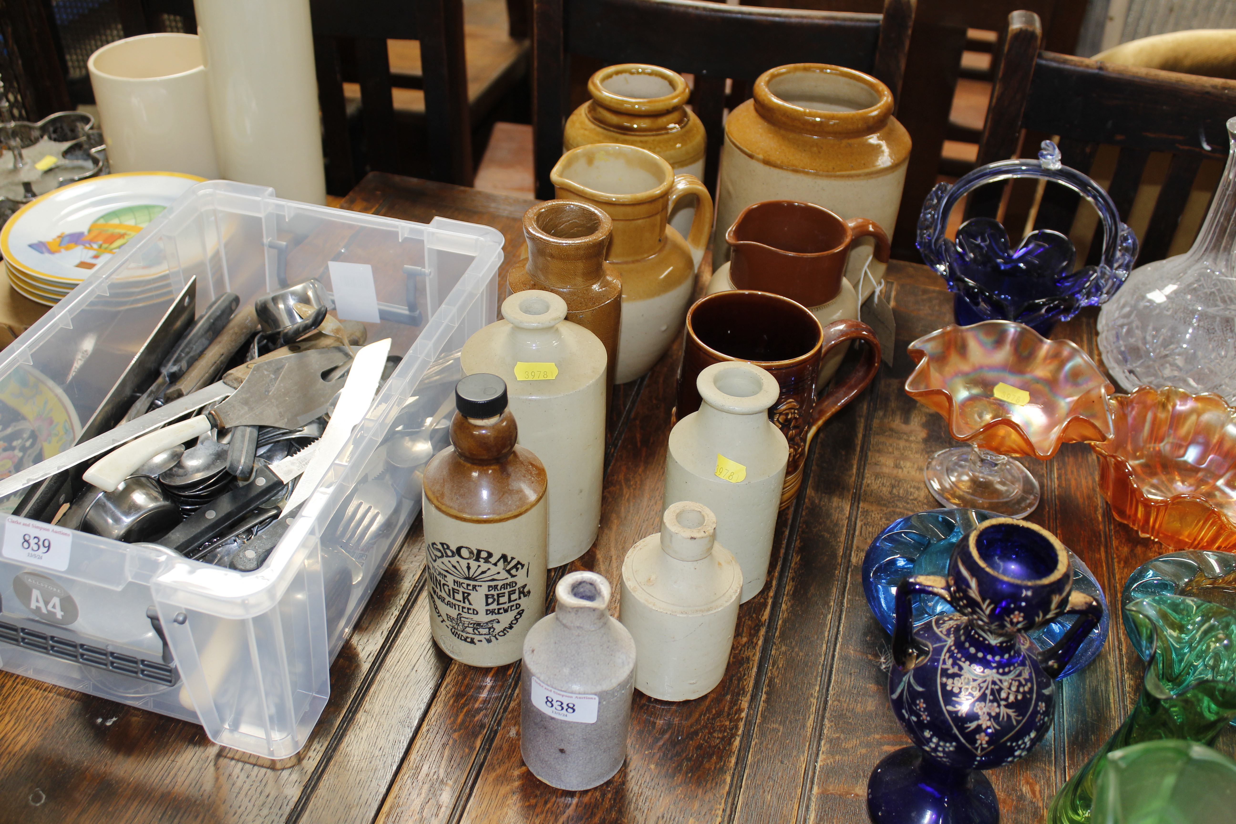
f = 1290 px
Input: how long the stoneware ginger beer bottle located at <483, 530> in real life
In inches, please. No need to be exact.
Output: 7 inches
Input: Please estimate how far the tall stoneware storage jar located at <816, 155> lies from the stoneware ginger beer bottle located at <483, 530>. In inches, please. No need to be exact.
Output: 20 inches
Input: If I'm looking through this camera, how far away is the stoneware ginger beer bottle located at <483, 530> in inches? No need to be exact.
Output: 32 inches
